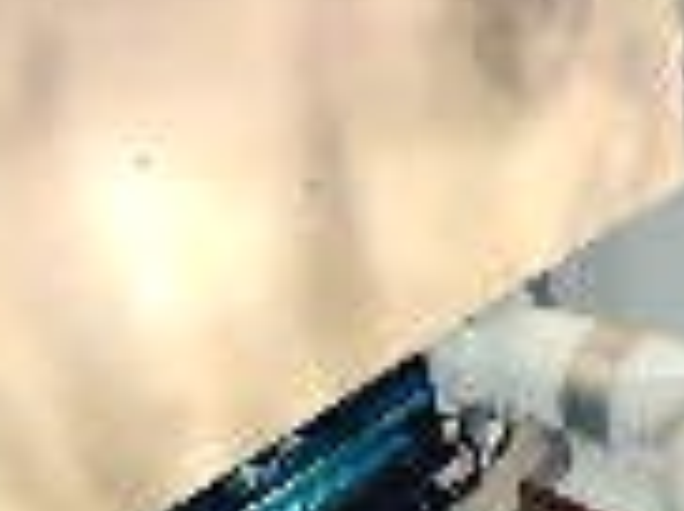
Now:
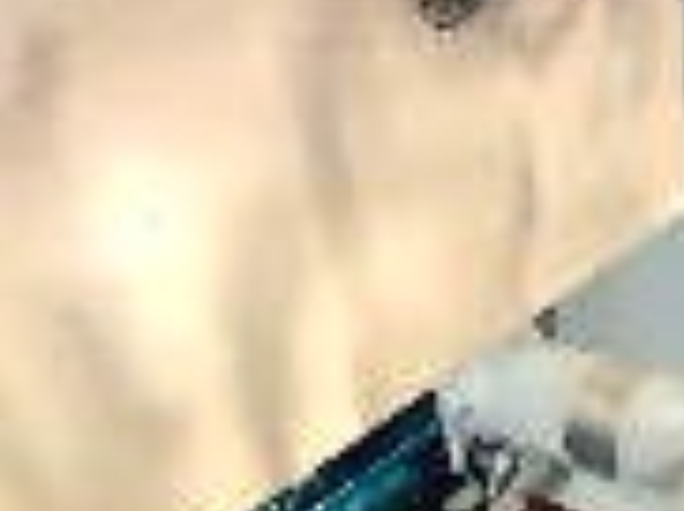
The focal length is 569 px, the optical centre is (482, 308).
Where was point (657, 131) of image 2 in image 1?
[663, 109]
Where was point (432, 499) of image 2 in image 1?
[424, 468]
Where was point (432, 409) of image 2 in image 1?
[424, 374]
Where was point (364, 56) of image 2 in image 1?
[362, 10]
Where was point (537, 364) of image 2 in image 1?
[532, 327]
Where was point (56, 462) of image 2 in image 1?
[38, 404]
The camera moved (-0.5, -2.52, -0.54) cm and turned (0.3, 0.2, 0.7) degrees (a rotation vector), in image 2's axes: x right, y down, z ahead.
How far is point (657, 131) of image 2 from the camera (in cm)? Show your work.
Same point in image 1: (663, 109)
Lens distortion: too large to triangulate
Estimated depth ≈ 61.1 cm
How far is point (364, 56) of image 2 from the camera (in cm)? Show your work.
Same point in image 1: (362, 10)
Lens distortion: too large to triangulate
Estimated depth ≈ 32.4 cm
